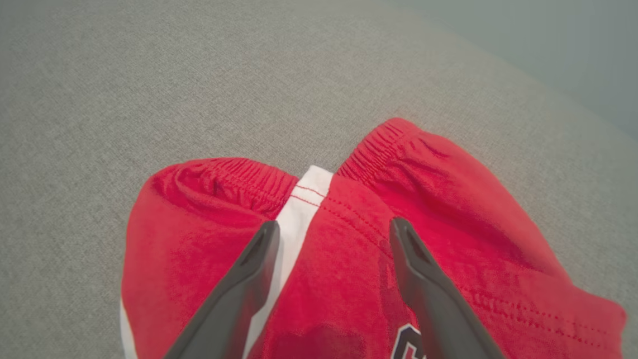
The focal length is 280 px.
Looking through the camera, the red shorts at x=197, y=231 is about 5 in away.
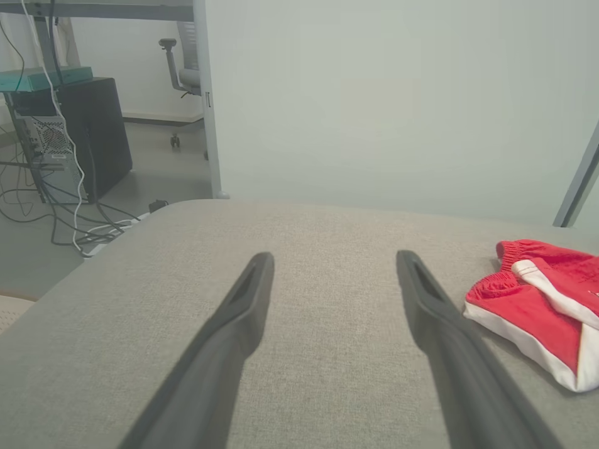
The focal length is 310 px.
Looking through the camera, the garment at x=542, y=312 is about 10 in away.
